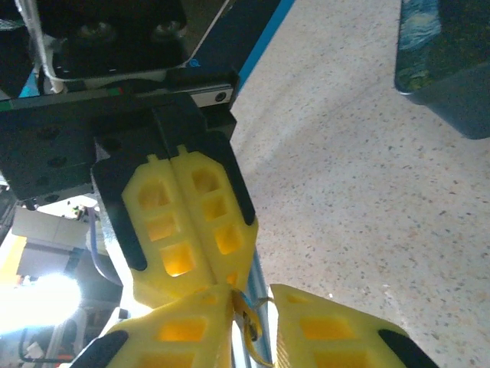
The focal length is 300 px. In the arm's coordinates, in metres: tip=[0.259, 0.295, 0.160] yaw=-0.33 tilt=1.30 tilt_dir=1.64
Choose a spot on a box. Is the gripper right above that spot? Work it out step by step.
Box: pixel (447, 62)
Where the gripper would land: (477, 342)
Error right in the picture ≈ 0.067 m, ignoring height (the point only appears left of the landing spot because of the viewpoint)
Error up in the picture ≈ 0.110 m
Picture right, in the arm's axes = (cos(yaw), sin(yaw)) = (cos(-0.33), sin(-0.33)) = (0.946, -0.324)
Picture up, in the arm's axes = (-sin(yaw), cos(yaw)) = (0.324, 0.946)
Move = error right × picture right + error up × picture up = 0.067 × (0.946, -0.324) + 0.110 × (0.324, 0.946) = (0.099, 0.082) m
Target = tip + move = (0.259, 0.295) + (0.099, 0.082) = (0.358, 0.377) m
Distance to move = √(0.099² + 0.082²) = 0.129 m
Lined up (within 0.02 m)? 0.129 ≥ 0.02, so no
